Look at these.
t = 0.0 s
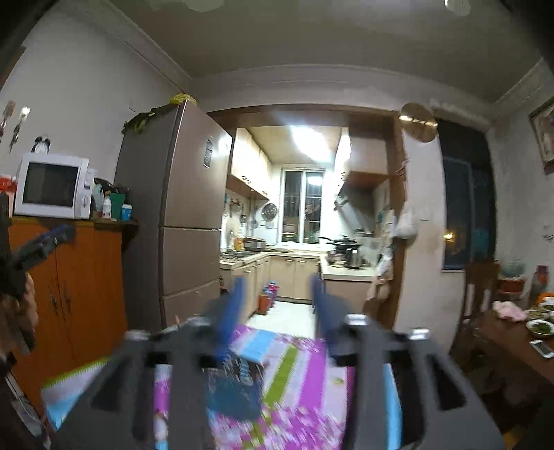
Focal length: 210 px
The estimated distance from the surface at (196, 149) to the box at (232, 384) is 1.15 metres.
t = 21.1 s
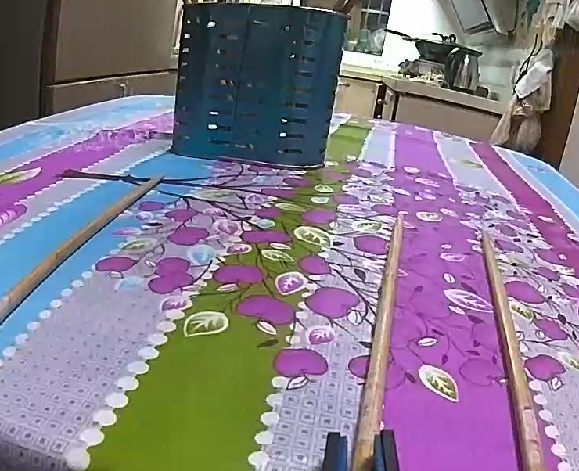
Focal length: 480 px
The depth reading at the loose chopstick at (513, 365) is 0.17 metres.
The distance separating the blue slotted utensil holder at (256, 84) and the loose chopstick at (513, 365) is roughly 0.31 metres.
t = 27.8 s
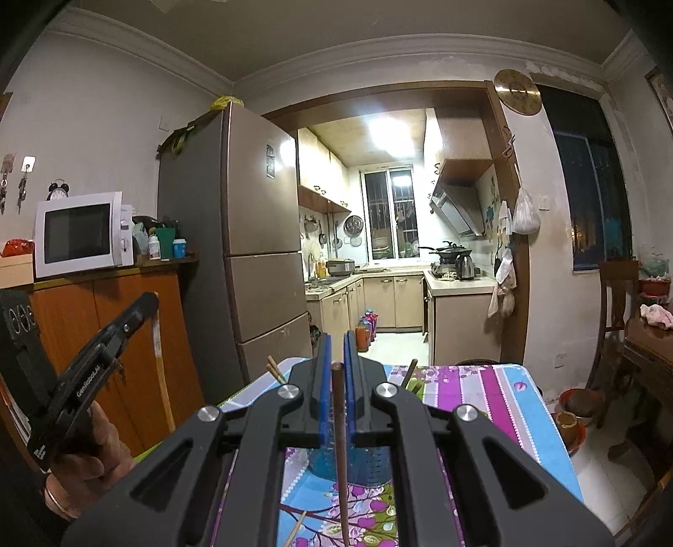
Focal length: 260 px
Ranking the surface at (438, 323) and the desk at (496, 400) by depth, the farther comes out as the surface at (438, 323).
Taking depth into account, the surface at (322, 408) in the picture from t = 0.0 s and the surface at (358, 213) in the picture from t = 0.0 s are 2.15 metres apart.
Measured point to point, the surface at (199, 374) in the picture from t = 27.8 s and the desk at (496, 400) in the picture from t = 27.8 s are 1.26 metres apart.
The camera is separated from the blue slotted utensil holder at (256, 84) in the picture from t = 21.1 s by 0.40 metres.
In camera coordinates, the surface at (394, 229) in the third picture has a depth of 3.58 metres.
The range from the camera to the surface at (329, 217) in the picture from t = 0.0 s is 3.62 metres.
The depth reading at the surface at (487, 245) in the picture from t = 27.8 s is 1.97 metres.
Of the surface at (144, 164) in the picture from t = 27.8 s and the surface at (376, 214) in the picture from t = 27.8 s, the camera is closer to the surface at (144, 164) in the picture from t = 27.8 s.
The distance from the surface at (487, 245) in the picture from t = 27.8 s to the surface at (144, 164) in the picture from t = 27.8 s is 2.57 metres.
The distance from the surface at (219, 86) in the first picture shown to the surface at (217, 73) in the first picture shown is 0.14 metres.
